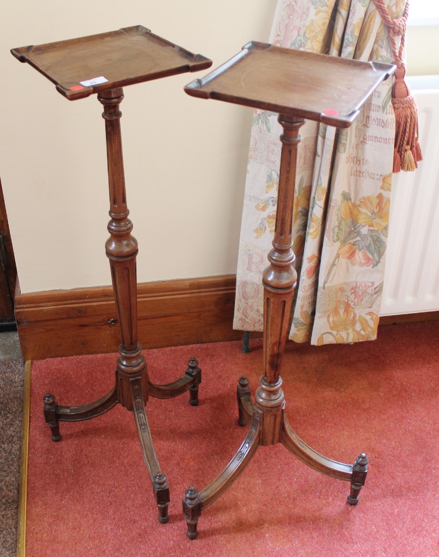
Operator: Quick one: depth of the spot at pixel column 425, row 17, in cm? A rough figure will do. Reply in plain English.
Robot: The camera is 198 cm from the spot at pixel column 425, row 17.
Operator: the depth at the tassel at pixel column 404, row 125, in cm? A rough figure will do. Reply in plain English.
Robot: Depth: 190 cm.
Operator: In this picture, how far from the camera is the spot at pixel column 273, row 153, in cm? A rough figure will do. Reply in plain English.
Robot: The spot at pixel column 273, row 153 sits about 197 cm away.
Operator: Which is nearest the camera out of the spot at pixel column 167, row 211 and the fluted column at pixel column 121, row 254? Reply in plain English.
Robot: The fluted column at pixel column 121, row 254 is nearer the lens.
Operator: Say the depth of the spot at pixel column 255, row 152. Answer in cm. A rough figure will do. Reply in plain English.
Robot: Somewhere near 198 cm.
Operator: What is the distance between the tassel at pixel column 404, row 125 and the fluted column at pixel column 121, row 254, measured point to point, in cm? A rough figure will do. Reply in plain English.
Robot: About 61 cm apart.
